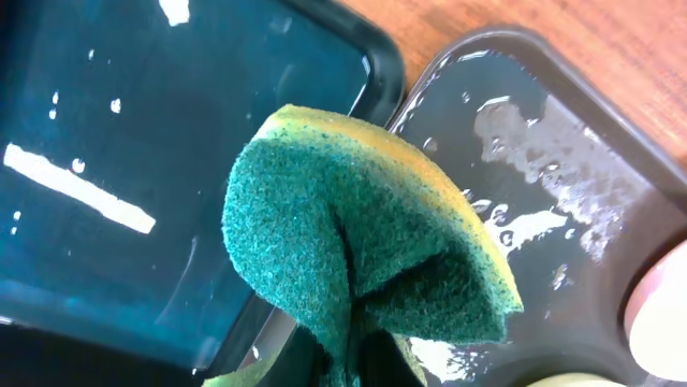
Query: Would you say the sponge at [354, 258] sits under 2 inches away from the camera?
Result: No
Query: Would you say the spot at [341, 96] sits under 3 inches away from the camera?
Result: No
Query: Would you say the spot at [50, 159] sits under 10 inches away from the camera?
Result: Yes
